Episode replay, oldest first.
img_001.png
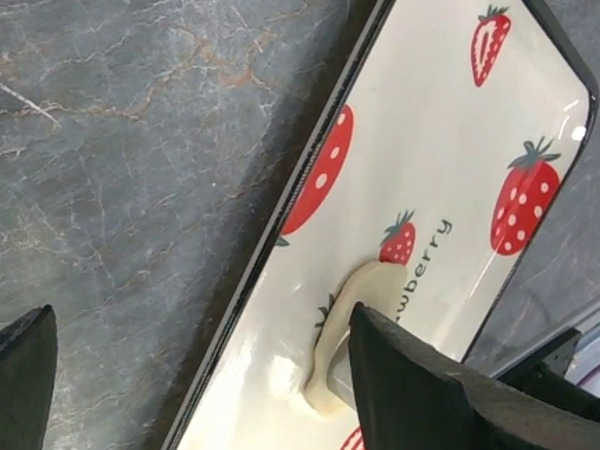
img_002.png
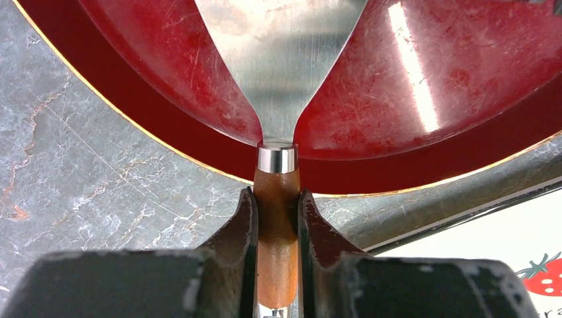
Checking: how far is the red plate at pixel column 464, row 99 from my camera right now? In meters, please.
0.152 m.
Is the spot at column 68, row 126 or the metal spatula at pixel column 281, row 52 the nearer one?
The metal spatula at pixel column 281, row 52.
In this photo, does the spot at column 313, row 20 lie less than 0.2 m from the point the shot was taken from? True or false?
True.
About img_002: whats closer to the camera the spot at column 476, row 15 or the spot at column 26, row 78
The spot at column 476, row 15.
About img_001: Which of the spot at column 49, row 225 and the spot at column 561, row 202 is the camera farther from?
The spot at column 561, row 202.
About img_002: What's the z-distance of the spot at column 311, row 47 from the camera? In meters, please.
0.100 m.
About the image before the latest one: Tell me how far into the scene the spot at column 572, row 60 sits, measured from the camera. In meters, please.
0.405 m.
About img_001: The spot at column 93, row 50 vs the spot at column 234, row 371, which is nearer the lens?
The spot at column 93, row 50.
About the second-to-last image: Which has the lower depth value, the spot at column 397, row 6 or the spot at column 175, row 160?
The spot at column 175, row 160.
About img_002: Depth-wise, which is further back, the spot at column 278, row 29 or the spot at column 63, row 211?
The spot at column 63, row 211.
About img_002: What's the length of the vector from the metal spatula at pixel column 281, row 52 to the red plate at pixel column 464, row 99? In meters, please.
0.109 m.
